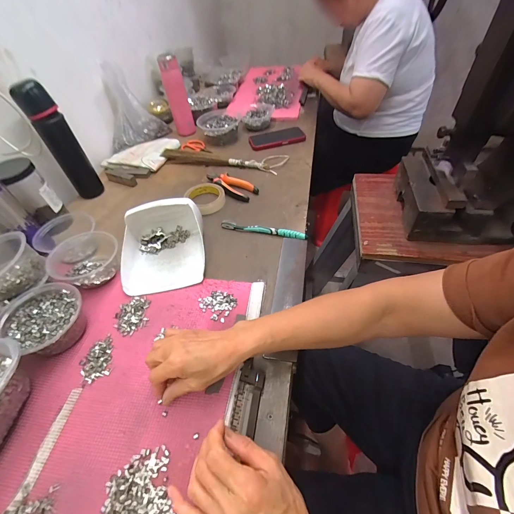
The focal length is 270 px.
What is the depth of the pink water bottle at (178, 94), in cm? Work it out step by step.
Edges: (164, 52), (188, 136)
Physical span across the view ≈ 27.1 cm
Span in the image = √((188 − 164)² + (136 − 52)²) = 87 px
Distance from the camera = focal length × physical span / span in the image = 270 × 27.1 / 87 = 84.1 cm
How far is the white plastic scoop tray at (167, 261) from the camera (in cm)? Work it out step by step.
Edges: (162, 199), (162, 292)
Physical span across the view ≈ 17.6 cm
Span in the image = 292 − 199 = 93 px
Distance from the camera = focal length × physical span / span in the image = 270 × 17.6 / 93 = 51.1 cm
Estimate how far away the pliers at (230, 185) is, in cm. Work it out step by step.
Edges: (206, 176), (258, 194)
Physical span across the view ≈ 13.7 cm
Span in the image = √((258 − 206)² + (194 − 176)²) = 55 px
Distance from the camera = focal length × physical span / span in the image = 270 × 13.7 / 55 = 67.3 cm
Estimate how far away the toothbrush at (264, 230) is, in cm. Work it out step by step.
Edges: (220, 224), (307, 237)
Physical span across the view ≈ 18.4 cm
Span in the image = √((307 − 220)² + (237 − 224)²) = 88 px
Distance from the camera = focal length × physical span / span in the image = 270 × 18.4 / 88 = 56.5 cm
